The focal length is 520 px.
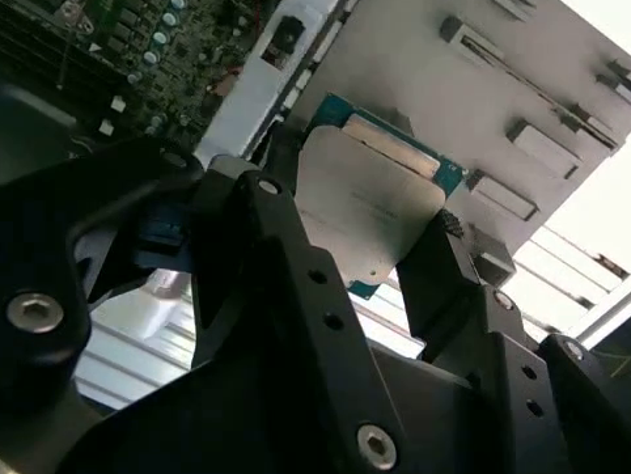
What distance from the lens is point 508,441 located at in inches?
3.01

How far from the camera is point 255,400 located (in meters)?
0.074

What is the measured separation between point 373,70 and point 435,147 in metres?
0.074

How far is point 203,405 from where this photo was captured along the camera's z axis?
70mm

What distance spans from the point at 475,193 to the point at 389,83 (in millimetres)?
105

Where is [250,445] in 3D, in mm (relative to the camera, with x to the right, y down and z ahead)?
(-8, 27, 67)

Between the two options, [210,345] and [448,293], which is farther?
[448,293]

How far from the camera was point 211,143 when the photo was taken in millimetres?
214

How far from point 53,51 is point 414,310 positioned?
321mm

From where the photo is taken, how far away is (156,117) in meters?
0.360

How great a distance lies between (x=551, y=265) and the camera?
44.0 cm

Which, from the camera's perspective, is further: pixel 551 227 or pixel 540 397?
pixel 551 227

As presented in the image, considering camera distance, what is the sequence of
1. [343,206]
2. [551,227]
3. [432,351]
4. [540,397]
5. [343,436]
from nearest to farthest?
[343,436]
[540,397]
[432,351]
[343,206]
[551,227]

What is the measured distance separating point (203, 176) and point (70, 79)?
296 millimetres

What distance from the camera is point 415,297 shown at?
0.142m

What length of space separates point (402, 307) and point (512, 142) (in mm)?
179

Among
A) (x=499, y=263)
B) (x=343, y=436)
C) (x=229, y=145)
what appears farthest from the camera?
(x=499, y=263)

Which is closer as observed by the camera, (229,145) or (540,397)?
(540,397)

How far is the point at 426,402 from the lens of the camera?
8.5cm

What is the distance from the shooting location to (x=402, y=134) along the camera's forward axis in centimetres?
13.9

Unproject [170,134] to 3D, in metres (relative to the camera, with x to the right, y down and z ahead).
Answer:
(-0.105, -0.075, 0.375)

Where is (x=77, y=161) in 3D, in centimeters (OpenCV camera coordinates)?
(-4.3, -1.4, 9.4)

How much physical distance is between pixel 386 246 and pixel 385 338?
1.159 feet
